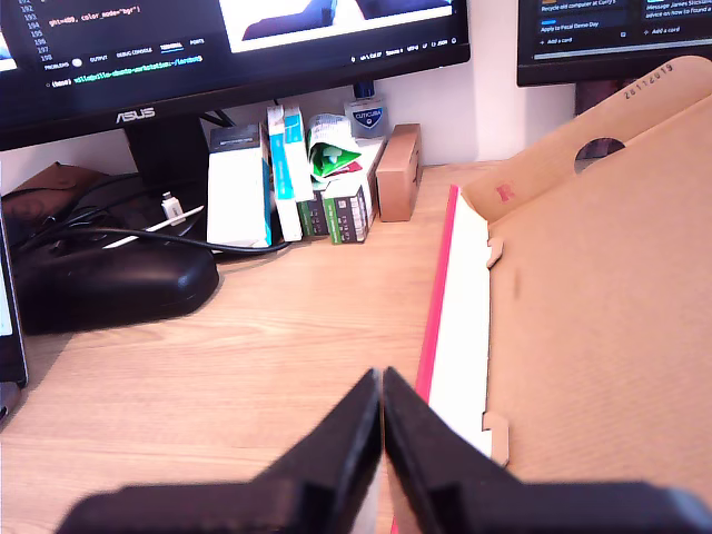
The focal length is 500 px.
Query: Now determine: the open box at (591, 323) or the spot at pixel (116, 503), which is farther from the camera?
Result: The open box at (591, 323) lies farther out.
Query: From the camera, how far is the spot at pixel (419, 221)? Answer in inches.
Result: 19.6 inches from the camera.
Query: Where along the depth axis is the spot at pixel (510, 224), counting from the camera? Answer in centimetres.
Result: 42.3 centimetres from the camera.
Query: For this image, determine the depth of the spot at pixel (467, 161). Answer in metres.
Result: That's 0.618 metres.
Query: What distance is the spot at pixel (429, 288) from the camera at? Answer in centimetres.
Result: It's 39.7 centimetres away.
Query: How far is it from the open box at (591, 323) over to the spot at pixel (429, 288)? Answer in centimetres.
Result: 14.6 centimetres
